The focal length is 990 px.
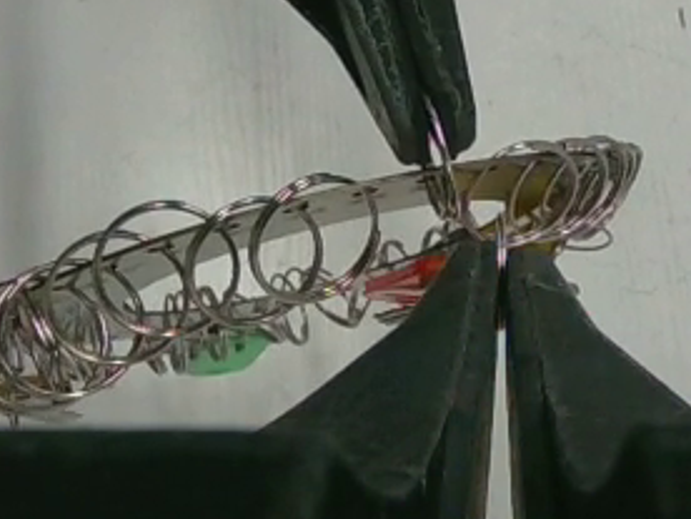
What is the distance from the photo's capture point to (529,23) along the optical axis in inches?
19.18

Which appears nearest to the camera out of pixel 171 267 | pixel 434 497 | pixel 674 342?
pixel 434 497

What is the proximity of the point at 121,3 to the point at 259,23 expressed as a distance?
0.059 metres

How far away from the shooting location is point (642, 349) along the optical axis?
0.462 metres

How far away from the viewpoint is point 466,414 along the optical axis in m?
0.094

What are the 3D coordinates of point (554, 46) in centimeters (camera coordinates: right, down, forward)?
(10.6, -10.8, 48.7)

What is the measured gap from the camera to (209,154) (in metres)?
0.438

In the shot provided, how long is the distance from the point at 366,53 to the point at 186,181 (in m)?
0.293

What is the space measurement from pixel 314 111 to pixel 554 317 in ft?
1.150

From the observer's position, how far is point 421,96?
153 mm

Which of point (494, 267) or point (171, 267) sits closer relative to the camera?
point (494, 267)

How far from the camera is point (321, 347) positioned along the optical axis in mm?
431

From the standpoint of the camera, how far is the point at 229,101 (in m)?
0.445

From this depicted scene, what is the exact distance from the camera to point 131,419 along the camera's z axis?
1.348 feet

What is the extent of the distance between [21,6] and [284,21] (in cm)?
11.0

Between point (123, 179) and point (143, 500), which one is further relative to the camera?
point (123, 179)

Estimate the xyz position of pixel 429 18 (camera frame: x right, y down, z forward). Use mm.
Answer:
(13, -36, 147)
